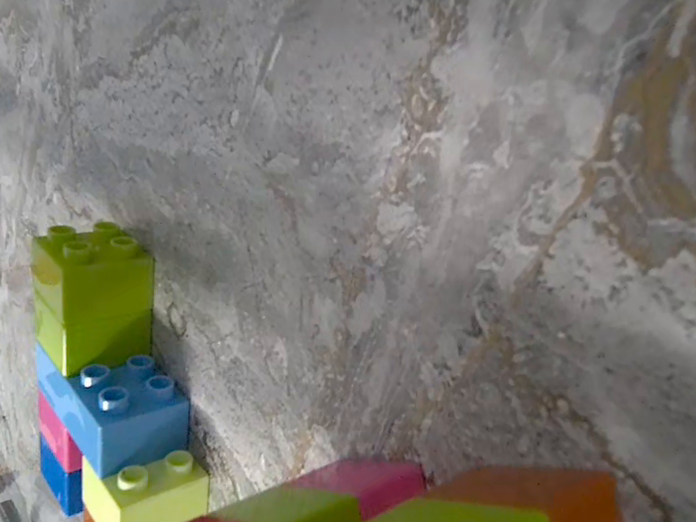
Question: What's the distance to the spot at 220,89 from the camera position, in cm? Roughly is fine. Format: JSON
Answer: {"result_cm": 18}

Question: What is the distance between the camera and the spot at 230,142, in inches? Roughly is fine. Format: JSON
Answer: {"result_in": 7}

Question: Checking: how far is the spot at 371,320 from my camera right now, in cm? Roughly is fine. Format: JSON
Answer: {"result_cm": 14}

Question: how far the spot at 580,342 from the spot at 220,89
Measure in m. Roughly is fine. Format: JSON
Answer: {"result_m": 0.11}

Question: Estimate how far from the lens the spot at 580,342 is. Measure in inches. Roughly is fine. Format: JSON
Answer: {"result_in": 4}

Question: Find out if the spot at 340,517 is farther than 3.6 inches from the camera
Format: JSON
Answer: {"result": true}

